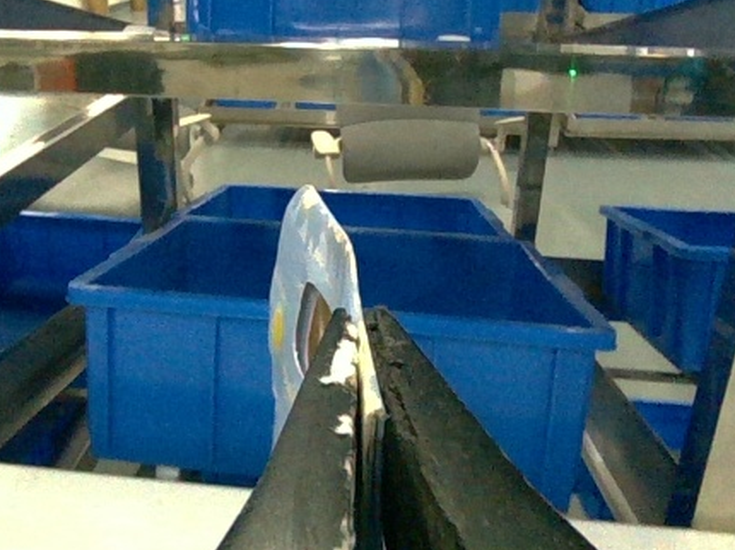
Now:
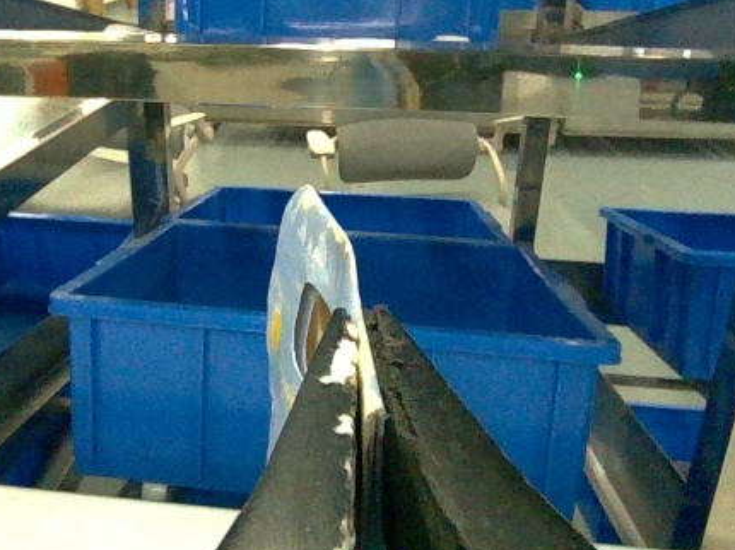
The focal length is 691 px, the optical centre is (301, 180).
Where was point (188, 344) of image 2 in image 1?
[200, 331]
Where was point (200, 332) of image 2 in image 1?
[212, 320]
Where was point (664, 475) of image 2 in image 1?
[659, 463]
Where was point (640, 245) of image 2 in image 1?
[638, 241]
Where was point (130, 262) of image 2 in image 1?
[142, 255]
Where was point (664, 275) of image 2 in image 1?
[662, 271]
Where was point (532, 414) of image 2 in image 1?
[531, 399]
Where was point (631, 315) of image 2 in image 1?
[630, 310]
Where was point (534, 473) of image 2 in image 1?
[533, 457]
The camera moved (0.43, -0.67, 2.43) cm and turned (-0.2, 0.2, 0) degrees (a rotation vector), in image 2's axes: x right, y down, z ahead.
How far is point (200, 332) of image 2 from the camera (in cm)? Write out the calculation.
Same point in image 1: (212, 320)
Lens distortion: small
Without the rotation = (212, 320) rotated by (0.2, -0.2, 0) degrees = (210, 318)
Disparity in y = 318 - 332 = -14 px
Pixels from centre = 318 - 180 = 138 px
Depth = (focal length * move down - pixels from centre * move ahead) / disparity = (691 * (-0.67) - 138 * 2.43) / (-14) = (-462.97 - 335.34) / (-14) = -798.31 / (-14) = 57.0 cm
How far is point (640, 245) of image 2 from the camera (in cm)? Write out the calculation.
Same point in image 1: (638, 241)
Lens distortion: small
Without the rotation = (638, 241) rotated by (0.2, -0.2, 0) degrees = (635, 238)
Disparity in y = 238 - 245 = -7 px, too small to triangulate
Estimated depth ≈ 103.5 cm
